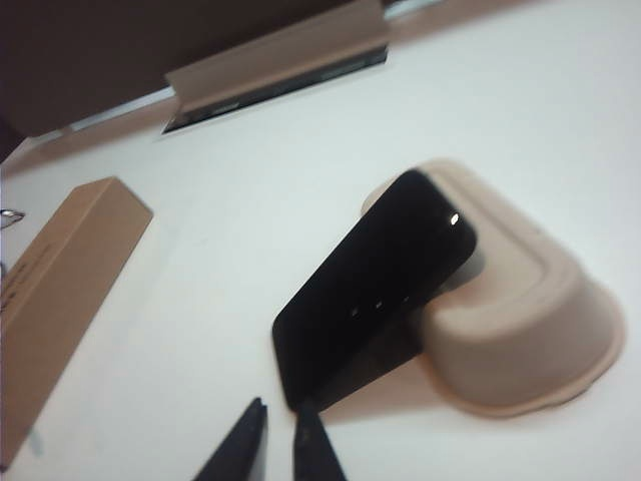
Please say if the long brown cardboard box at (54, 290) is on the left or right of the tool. left
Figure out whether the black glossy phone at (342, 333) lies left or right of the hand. right
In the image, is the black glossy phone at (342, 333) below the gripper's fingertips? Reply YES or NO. NO.
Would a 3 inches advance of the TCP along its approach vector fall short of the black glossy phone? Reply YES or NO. YES.
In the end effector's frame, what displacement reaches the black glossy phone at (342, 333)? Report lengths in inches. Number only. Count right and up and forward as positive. (0.6, -4.3, 5.6)
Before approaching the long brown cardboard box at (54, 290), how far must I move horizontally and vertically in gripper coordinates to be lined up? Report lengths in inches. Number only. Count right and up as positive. (-9.9, -7.2)
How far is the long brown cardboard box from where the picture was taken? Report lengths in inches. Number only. 16.9
